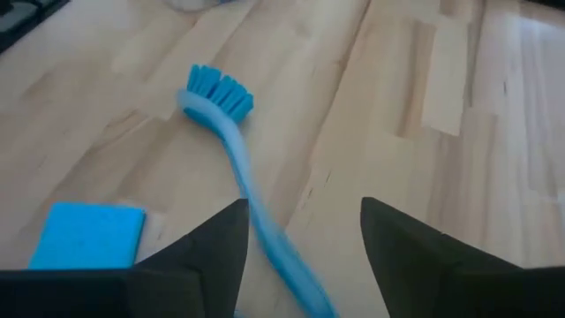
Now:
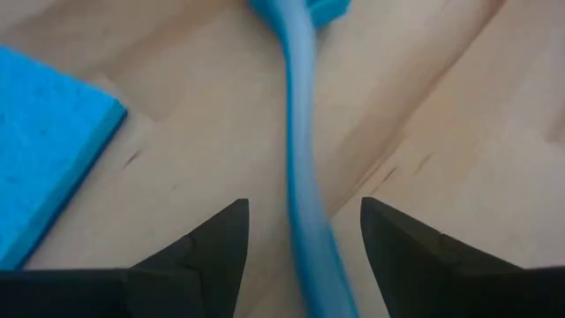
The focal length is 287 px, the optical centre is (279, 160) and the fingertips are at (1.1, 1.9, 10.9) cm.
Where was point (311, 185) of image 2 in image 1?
[266, 215]
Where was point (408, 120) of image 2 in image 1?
[312, 153]
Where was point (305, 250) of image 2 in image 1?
[275, 256]
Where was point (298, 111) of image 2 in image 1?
[245, 175]
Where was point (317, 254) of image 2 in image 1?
[282, 255]
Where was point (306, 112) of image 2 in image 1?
[250, 174]
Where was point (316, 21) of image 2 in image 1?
[236, 121]
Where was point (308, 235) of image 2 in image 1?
[273, 244]
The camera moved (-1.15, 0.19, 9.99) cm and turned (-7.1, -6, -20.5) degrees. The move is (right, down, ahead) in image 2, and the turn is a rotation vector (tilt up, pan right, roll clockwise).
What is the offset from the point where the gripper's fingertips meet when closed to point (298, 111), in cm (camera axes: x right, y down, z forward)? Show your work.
In image 1: (245, 175)
Lens distortion: small
Corrected for the turn = (245, 175) rotated by (7.1, 6, 20.5) degrees = (278, 133)
Shift in y = 133 − 111 = 22 px
Pixels from centre = 133 − 160 = -27 px
Depth = (focal length × move down − pixels from centre × move ahead) / shift = (287 × 0.19 − (-27) × 9.99) / 22 = (54.53 − (-269.73)) / 22 = 324.26 / 22 = 14.7 cm
Right of the camera = (x − centre x) × depth / focal length = (298 − 279) × 14.7 / 287 = 1.0 cm
Down from the camera = (y − centre y) × depth / focal length = (111 − 160) × 14.7 / 287 = -2.5 cm
From the fingertips = (right, down, depth) − fingertips = (1.0, -2.5, 14.7) − (1.1, 1.9, 10.9) = (-0.1, -4.4, 3.8) cm
Would the fingertips close on that exact spot? no
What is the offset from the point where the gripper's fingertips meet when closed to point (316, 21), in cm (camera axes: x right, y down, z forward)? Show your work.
In image 1: (236, 121)
Lens distortion: small
Corrected for the turn = (236, 121) rotated by (7.1, 6, 20.5) degrees = (288, 78)
Shift in y = 78 − 21 = 57 px
Pixels from centre = 78 − 160 = -82 px
Depth = (focal length × move down − pixels from centre × move ahead) / shift = (287 × 0.19 − (-82) × 9.99) / 57 = (54.53 − (-819.18)) / 57 = 873.71 / 57 = 15.3 cm
Right of the camera = (x − centre x) × depth / focal length = (316 − 279) × 15.3 / 287 = 2.0 cm
Down from the camera = (y − centre y) × depth / focal length = (21 − 160) × 15.3 / 287 = -7.4 cm
From the fingertips = (right, down, depth) − fingertips = (2.0, -7.4, 15.3) − (1.1, 1.9, 10.9) = (0.9, -9.3, 4.4) cm
Would the fingertips close on that exact spot? no
